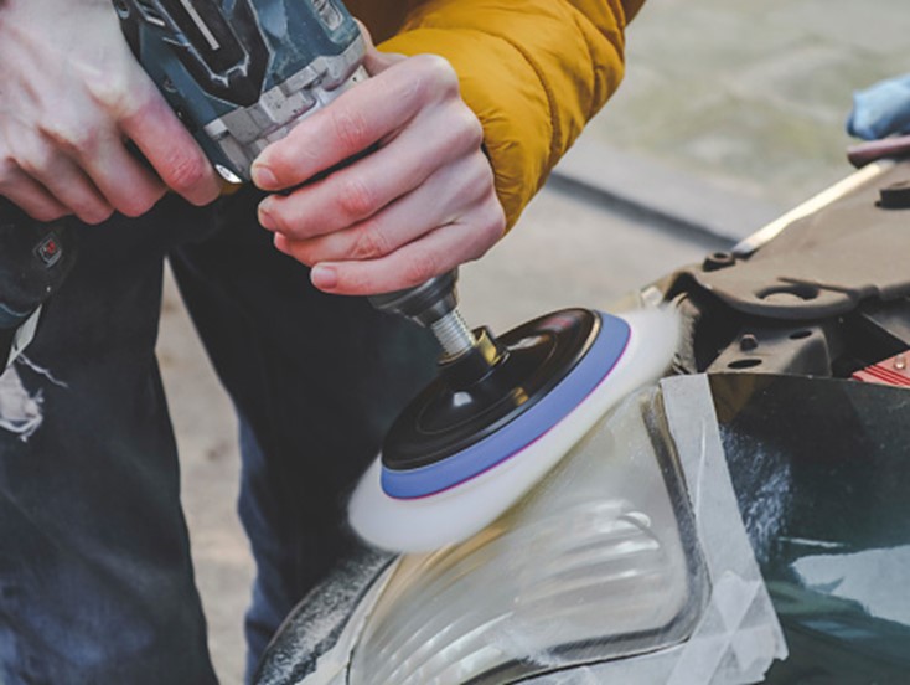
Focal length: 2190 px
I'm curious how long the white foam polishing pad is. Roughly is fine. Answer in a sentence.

Based on the photo, the length of the white foam polishing pad is estimated at 6 in.

